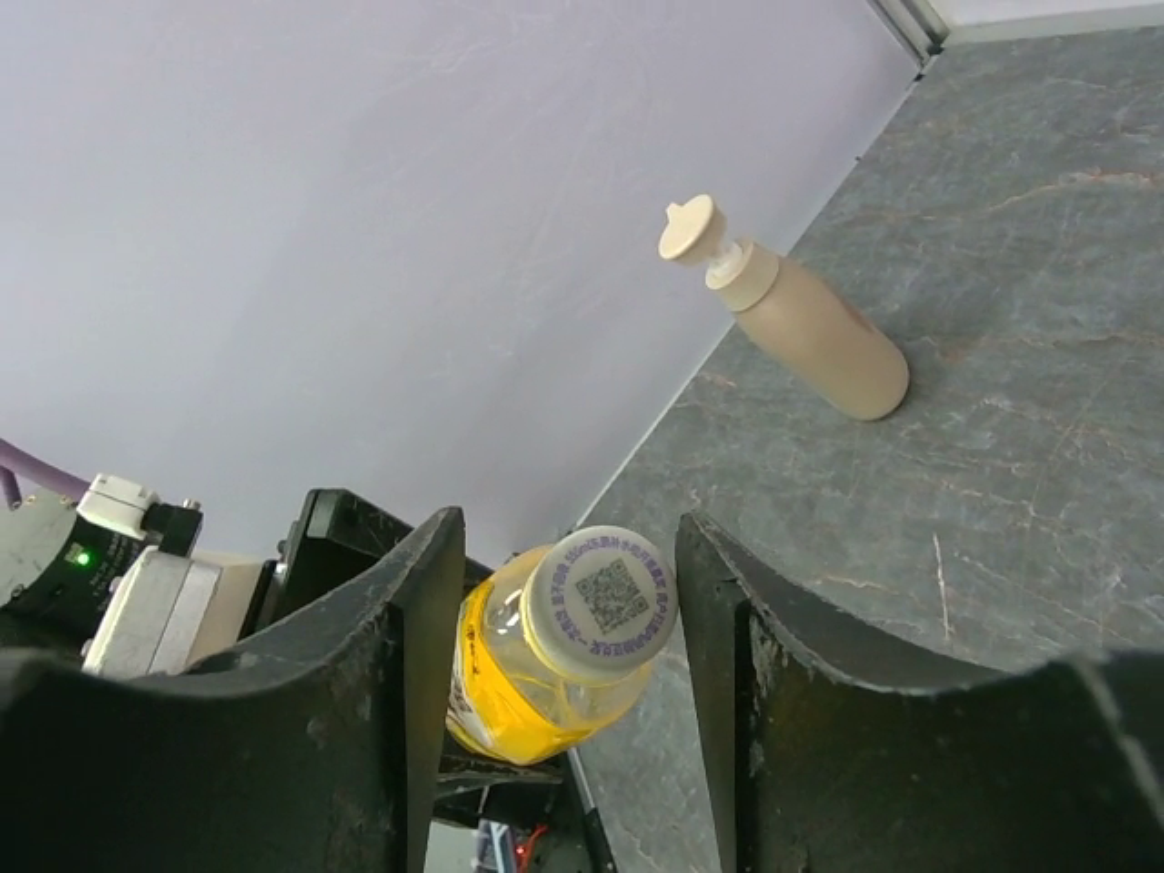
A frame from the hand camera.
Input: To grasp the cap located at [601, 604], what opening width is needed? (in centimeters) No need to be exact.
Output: ~3 centimeters.
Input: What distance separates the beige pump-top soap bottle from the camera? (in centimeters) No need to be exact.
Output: ~47 centimeters.
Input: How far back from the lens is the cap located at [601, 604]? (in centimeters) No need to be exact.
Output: ~14 centimeters.
